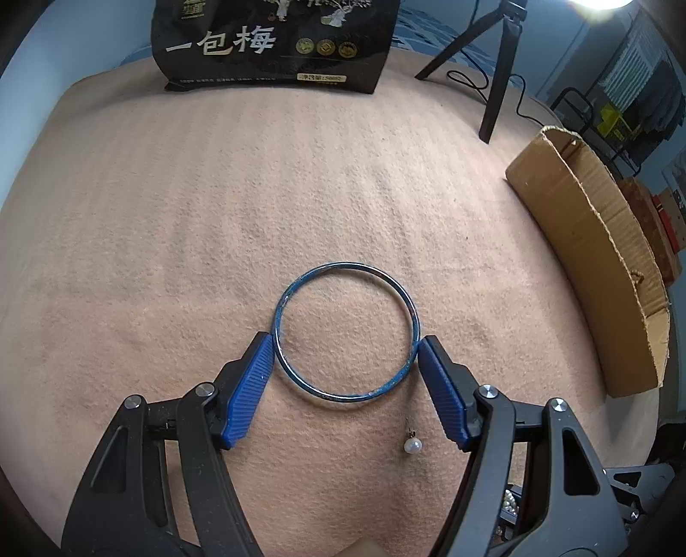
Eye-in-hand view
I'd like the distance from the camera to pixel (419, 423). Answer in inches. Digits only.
4.3

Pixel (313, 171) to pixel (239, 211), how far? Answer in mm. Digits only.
54

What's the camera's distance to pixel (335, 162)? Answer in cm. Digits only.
16.7

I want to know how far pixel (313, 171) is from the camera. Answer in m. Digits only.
0.161

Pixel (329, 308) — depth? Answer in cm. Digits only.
12.7

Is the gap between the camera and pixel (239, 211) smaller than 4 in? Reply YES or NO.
NO

